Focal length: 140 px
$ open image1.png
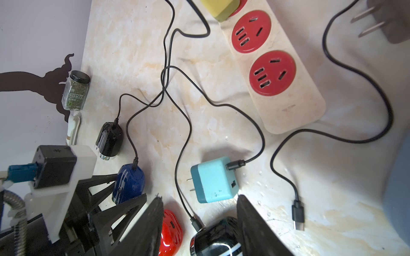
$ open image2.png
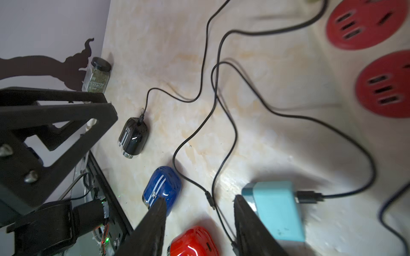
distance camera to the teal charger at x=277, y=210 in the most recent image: 125mm
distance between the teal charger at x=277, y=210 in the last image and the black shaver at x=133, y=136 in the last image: 242mm
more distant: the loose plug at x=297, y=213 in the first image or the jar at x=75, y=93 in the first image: the jar
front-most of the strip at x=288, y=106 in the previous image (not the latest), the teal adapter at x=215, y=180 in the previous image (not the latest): the strip
